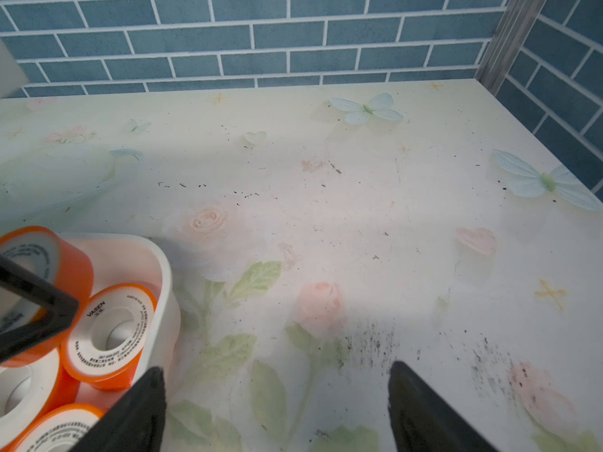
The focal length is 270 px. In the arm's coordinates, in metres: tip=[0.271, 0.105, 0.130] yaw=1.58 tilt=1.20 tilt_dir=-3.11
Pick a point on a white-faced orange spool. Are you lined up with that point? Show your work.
White-faced orange spool: pixel (103, 344)
Going straight down, the gripper lands at: (284, 427)
Error right in the picture ~ -0.138 m
Error up in the picture ~ 0.047 m
Picture right, in the arm's axes = (cos(yaw), sin(yaw)) = (cos(1.58), sin(1.58)) = (-0.009, 1.000)
Picture up, in the arm's axes = (-sin(yaw), cos(yaw)) = (-1.000, -0.009)
Move = error right * picture right + error up * picture up = -0.138 * (-0.009, 1.000) + 0.047 * (-1.000, -0.009) = (-0.046, -0.138) m
Goal = tip + move = (0.271, 0.105) + (-0.046, -0.138) = (0.225, -0.033) m
Distance to move = sqrt((-0.046)**2 + (-0.138)**2) = 0.145 m
Lined up (within 0.02 m)? 0.145 >= 0.02, so no
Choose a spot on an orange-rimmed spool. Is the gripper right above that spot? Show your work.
Orange-rimmed spool: pixel (58, 430)
Going straight down, the gripper lands at: (284, 427)
Error right in the picture ~ -0.136 m
Error up in the picture ~ -0.006 m
Picture right, in the arm's axes = (cos(yaw), sin(yaw)) = (cos(1.58), sin(1.58)) = (-0.009, 1.000)
Picture up, in the arm's axes = (-sin(yaw), cos(yaw)) = (-1.000, -0.009)
Move = error right * picture right + error up * picture up = -0.136 * (-0.009, 1.000) + (-0.006) * (-1.000, -0.009) = (0.007, -0.136) m
Goal = tip + move = (0.271, 0.105) + (0.007, -0.136) = (0.278, -0.031) m
Distance to move = sqrt(0.007**2 + (-0.136)**2) = 0.136 m
Lined up (within 0.02 m)? 0.136 >= 0.02, so no
